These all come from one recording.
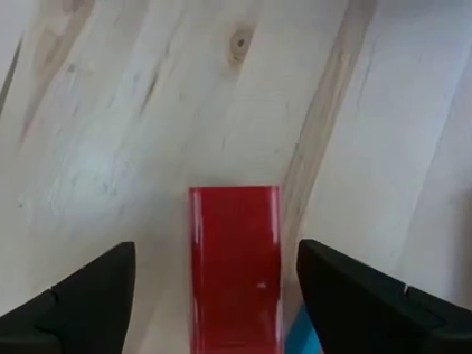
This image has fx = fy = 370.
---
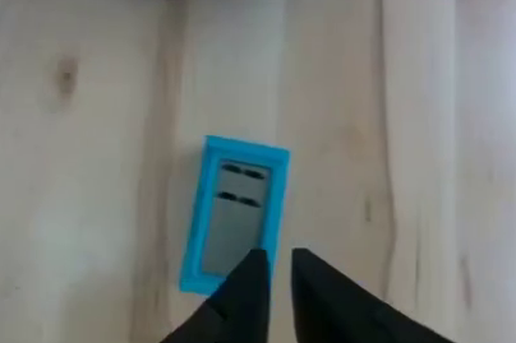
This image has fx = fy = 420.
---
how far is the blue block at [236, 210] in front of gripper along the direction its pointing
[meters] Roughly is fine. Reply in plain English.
Roughly 0.06 m ahead of the tips.
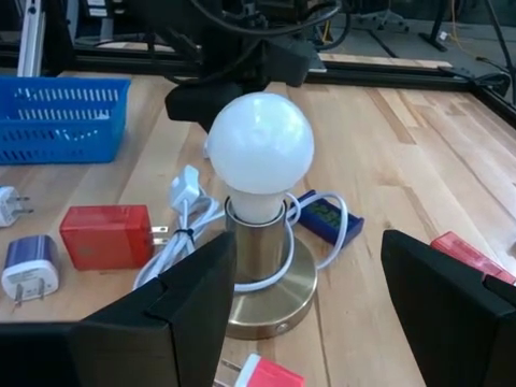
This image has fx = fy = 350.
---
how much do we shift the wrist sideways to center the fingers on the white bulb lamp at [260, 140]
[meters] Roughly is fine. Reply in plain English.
Around 0.02 m left.
